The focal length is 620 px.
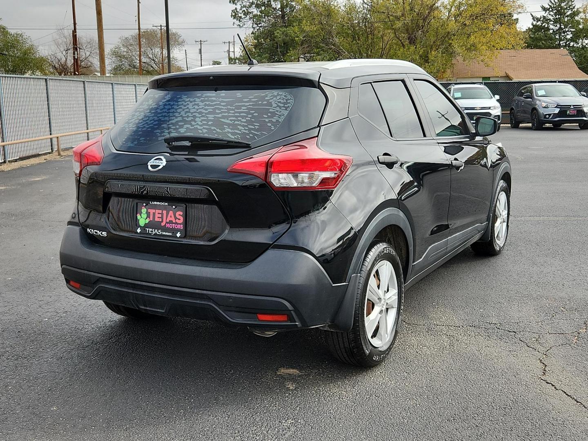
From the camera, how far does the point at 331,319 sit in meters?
3.16

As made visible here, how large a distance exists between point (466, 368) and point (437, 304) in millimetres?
1174

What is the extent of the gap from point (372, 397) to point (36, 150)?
16021 millimetres

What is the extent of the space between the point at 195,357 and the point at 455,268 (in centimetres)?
284

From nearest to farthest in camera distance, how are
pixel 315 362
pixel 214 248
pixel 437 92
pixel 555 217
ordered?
1. pixel 214 248
2. pixel 315 362
3. pixel 437 92
4. pixel 555 217

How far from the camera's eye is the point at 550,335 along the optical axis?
13.2 feet

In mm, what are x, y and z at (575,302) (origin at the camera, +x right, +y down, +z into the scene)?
(2109, 617, 4637)

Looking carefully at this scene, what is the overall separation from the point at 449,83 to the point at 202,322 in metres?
30.6

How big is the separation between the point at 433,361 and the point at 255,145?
1685mm

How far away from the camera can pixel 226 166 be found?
9.97 ft

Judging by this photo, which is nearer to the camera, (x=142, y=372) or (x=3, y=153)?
(x=142, y=372)

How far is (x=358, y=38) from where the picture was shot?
165 ft

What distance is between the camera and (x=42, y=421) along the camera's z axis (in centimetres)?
301

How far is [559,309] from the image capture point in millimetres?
4504

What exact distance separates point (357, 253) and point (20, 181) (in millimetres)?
10720

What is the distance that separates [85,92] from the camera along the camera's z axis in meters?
21.4

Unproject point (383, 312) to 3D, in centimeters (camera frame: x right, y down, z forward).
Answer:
(52, 53, 358)

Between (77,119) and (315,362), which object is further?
(77,119)

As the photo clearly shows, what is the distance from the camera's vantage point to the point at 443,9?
1837 inches

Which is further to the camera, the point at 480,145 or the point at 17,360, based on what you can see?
the point at 480,145

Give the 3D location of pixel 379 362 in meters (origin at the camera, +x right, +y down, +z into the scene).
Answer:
(0.49, 0.82, 3.55)

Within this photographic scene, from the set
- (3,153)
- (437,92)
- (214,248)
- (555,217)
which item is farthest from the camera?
(3,153)

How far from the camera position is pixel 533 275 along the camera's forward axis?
5336 millimetres
